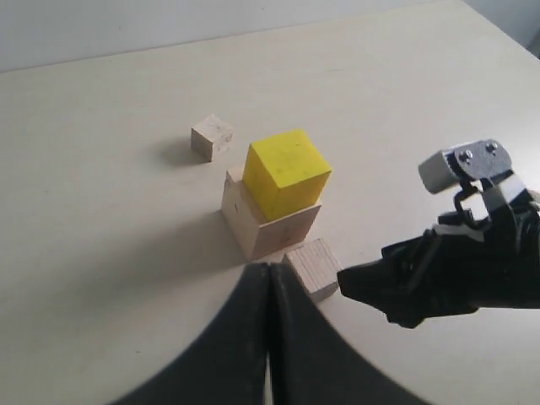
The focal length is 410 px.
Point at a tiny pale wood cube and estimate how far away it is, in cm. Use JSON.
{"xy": [314, 261], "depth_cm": 42.9}
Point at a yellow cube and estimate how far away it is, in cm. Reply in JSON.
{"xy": [285, 172], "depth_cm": 39.1}
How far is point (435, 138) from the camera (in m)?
0.67
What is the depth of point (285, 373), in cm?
6.9
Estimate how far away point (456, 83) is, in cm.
77.1
